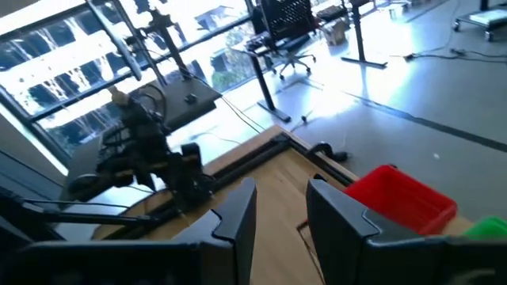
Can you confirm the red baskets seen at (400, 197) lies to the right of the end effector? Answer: yes
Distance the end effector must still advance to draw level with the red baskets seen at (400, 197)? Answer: 0.237 metres
